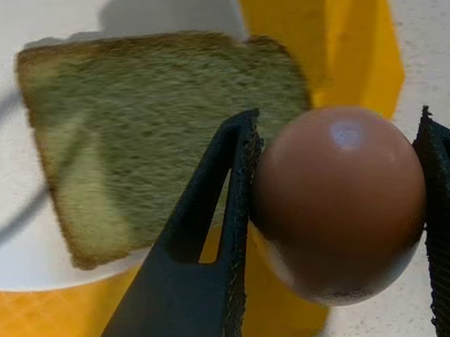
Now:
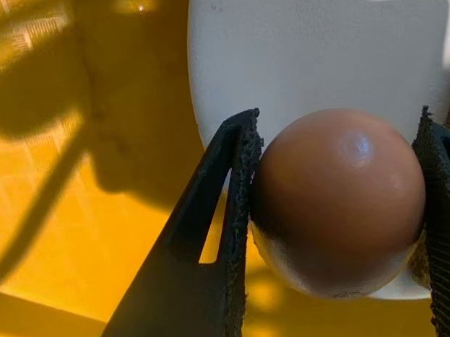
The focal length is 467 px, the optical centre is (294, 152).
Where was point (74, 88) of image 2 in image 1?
out of view
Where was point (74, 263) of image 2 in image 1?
out of view
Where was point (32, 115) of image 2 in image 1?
out of view
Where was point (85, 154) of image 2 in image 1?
out of view
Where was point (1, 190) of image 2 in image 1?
out of view
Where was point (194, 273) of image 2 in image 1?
on the gripper
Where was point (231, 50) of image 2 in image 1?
out of view
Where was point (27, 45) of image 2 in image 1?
out of view
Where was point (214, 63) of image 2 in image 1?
out of view
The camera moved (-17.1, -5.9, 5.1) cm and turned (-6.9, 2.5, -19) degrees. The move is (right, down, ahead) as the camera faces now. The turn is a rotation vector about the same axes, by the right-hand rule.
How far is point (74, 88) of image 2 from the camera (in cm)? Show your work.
Same point in image 1: out of view, so can't triangulate
Estimated depth ≈ 12.7 cm
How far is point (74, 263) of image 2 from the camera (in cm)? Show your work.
Same point in image 1: out of view, so can't triangulate
Estimated depth ≈ 15.2 cm
